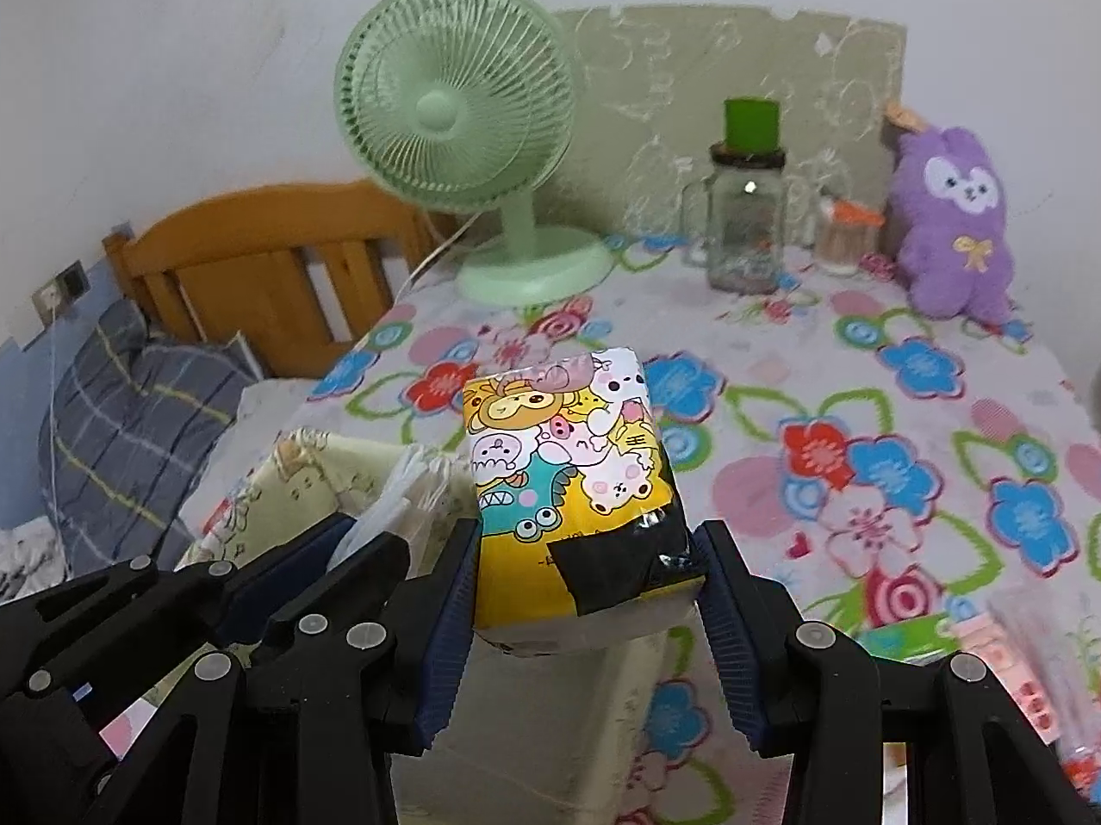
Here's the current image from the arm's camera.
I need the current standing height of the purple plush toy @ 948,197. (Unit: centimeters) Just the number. 15.8
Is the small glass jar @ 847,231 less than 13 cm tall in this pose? yep
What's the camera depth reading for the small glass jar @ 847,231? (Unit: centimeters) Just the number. 48.2
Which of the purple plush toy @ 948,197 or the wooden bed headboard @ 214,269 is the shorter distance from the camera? purple plush toy
